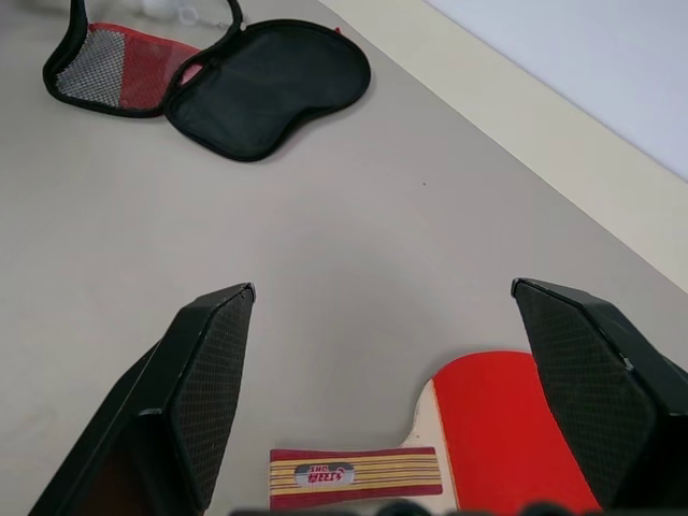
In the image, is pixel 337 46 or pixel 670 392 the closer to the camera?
pixel 670 392

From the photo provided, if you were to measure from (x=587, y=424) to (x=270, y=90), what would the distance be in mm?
393

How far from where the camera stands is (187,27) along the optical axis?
0.400 meters

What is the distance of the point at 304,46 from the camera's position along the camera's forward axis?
439 mm

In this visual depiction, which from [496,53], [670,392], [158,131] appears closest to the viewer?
[670,392]

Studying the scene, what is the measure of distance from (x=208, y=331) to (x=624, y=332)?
71 millimetres

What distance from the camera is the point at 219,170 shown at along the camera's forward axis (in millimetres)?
351

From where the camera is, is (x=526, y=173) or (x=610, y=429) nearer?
(x=610, y=429)

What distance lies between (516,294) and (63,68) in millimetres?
406

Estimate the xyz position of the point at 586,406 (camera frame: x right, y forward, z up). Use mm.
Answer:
(44, 74, -26)

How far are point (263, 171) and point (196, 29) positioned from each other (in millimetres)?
168

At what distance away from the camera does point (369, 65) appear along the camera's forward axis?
44.7 centimetres

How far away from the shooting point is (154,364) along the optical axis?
0.217 feet

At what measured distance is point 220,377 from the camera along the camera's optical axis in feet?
0.259

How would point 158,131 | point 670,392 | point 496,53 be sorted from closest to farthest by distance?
point 670,392, point 158,131, point 496,53

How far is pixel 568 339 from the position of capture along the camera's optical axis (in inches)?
3.17

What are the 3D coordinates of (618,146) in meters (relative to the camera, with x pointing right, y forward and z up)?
(0.314, 0.471, 0.125)

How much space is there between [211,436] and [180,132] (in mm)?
342

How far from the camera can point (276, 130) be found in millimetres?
375

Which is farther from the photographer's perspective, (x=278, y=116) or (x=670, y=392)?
(x=278, y=116)

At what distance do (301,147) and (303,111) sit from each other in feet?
0.126

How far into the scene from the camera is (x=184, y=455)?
64 mm

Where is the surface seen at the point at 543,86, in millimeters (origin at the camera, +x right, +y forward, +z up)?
(246, 506, 206)
